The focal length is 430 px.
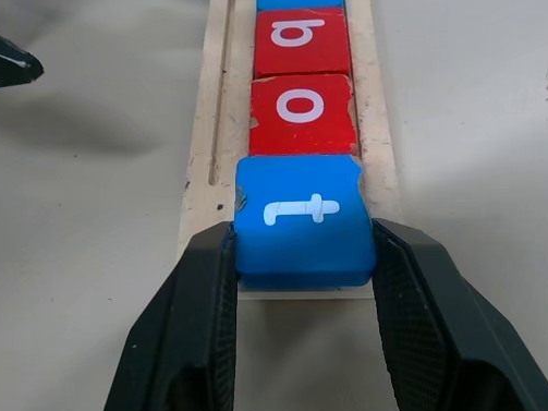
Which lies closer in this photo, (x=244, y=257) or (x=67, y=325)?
(x=244, y=257)

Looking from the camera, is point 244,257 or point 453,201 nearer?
point 244,257

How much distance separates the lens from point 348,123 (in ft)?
0.406

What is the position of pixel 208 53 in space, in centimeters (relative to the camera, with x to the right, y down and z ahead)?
(-2.3, -5.4, 15.0)

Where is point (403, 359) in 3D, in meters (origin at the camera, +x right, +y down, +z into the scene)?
(0.023, 0.027, 0.076)

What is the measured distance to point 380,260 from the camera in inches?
3.53

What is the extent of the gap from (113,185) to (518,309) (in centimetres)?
12.2

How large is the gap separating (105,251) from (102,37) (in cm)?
9.4

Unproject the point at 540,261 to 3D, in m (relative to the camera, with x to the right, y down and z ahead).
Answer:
(0.072, 0.015, 0.118)

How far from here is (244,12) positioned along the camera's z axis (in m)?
0.157

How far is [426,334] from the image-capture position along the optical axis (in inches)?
2.62

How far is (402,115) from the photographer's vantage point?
0.141 m

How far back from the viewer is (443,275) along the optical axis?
0.071m

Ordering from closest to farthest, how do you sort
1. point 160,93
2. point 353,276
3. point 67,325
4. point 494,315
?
point 494,315 < point 353,276 < point 67,325 < point 160,93

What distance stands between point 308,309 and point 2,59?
0.307 feet

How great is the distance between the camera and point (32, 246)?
130mm

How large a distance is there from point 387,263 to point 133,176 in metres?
0.089

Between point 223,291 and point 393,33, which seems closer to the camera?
point 223,291

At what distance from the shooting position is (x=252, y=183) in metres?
0.100

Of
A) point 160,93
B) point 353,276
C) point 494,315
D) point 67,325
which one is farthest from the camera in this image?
point 160,93

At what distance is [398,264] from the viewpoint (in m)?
0.079
